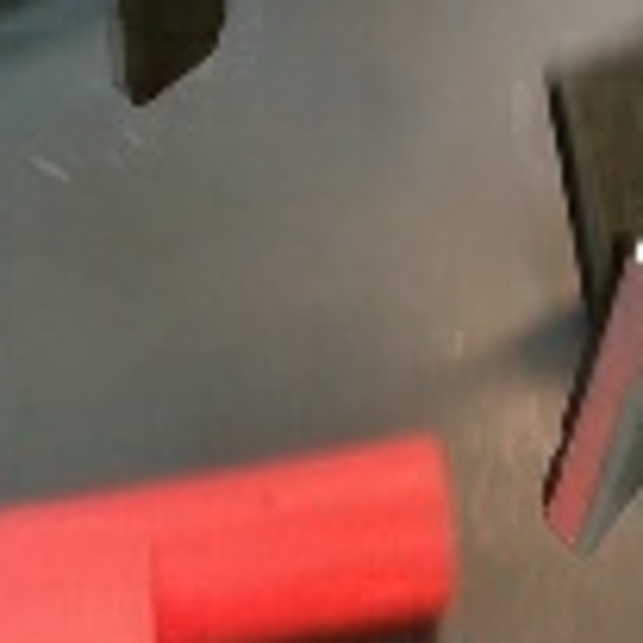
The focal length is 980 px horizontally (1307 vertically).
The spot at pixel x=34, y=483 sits 7.8 in from the camera.
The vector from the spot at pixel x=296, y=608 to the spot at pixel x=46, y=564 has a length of 1.7 in.
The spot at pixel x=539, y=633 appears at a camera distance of 6.9 in.
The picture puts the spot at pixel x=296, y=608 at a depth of 6.4 in.
